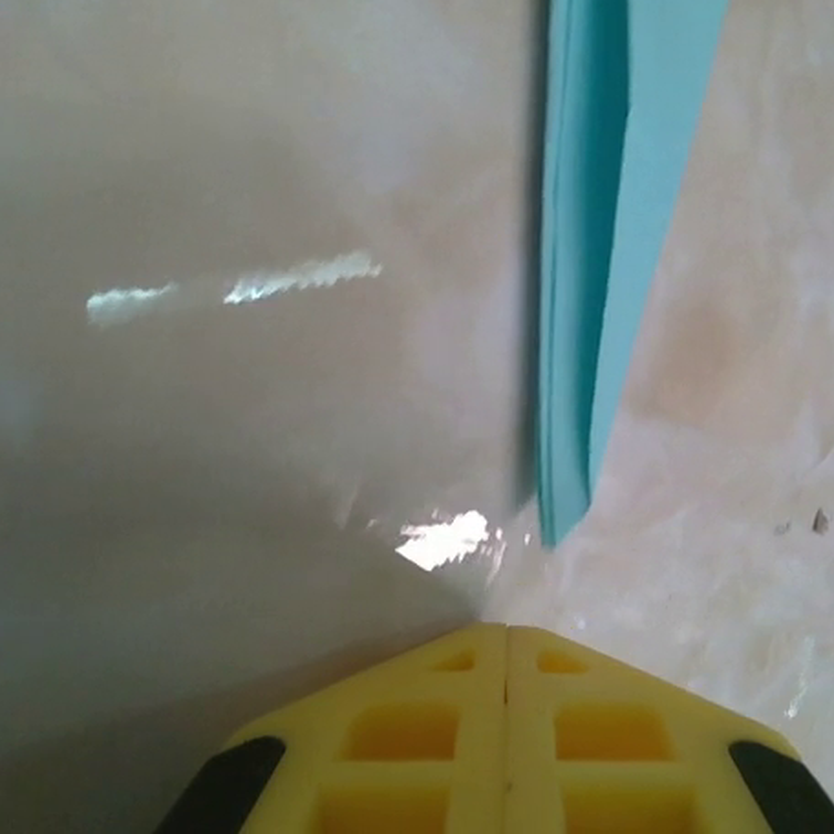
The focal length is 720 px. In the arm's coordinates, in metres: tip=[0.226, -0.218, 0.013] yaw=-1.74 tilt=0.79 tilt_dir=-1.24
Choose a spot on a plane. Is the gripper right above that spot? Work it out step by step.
Plane: pixel (562, 505)
Where the gripper would land: (483, 651)
Gap right in the image ≈ 0.011 m
Gap up in the image ≈ 0.019 m
Image right, in the arm's axes = (cos(yaw), sin(yaw)) = (cos(-1.74), sin(-1.74)) = (-0.168, -0.986)
Image up, in the arm's axes = (-sin(yaw), cos(yaw)) = (0.986, -0.168)
Move = gap right × image right + gap up × image up = 0.011 × (-0.168, -0.986) + 0.019 × (0.986, -0.168) = (0.017, -0.014) m
Goal = tip + move = (0.226, -0.218) + (0.017, -0.014) = (0.243, -0.232) m
Distance to move = √(0.017² + (-0.014)²) = 0.022 m
Lined up (within 0.02 m)? 0.022 ≥ 0.02, so no
